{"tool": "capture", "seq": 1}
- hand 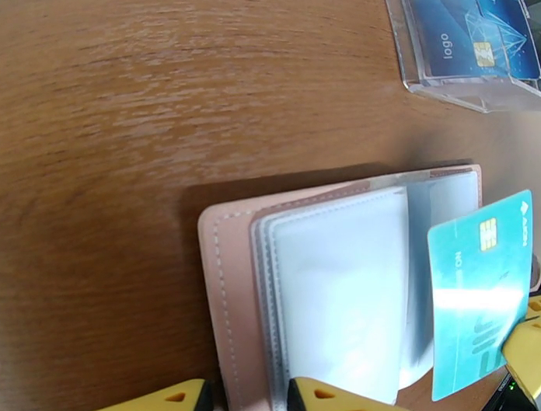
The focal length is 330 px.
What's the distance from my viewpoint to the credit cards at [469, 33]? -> Approx. 9.8 cm.
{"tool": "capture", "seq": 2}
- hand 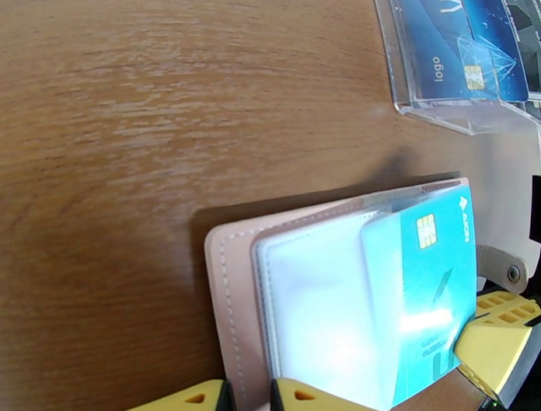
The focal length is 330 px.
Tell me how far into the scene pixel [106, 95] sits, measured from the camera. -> Approx. 6.7 cm.
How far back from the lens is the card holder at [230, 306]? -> Approx. 8.1 cm.
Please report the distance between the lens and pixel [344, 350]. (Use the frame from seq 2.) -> Approx. 9.6 cm.
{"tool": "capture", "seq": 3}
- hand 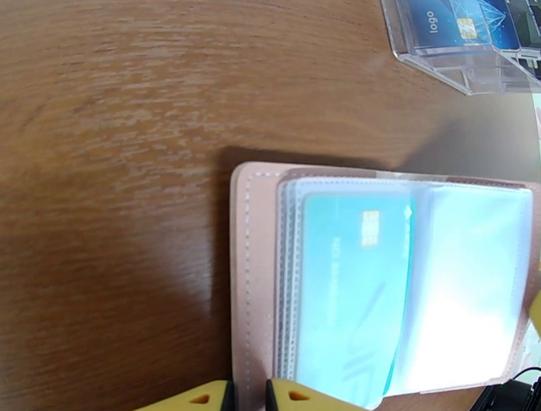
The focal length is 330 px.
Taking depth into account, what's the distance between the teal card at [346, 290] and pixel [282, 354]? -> Approx. 2.7 cm.
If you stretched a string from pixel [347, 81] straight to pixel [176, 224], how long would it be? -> Approx. 7.5 cm.
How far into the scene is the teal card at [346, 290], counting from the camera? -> Approx. 9.4 cm.
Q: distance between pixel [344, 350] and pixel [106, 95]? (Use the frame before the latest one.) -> Approx. 10.0 cm.
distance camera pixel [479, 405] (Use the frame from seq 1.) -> Approx. 23.8 cm.
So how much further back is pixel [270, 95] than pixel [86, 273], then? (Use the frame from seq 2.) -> Approx. 2.5 cm.
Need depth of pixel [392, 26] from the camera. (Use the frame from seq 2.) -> Approx. 12.2 cm.
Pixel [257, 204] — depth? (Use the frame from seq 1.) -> Approx. 8.5 cm.
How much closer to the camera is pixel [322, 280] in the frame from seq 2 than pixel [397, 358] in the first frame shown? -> 2.7 cm.
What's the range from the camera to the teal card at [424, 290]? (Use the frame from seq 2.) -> Approx. 10.6 cm.
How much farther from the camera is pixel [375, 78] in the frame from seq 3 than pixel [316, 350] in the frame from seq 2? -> 2.4 cm.
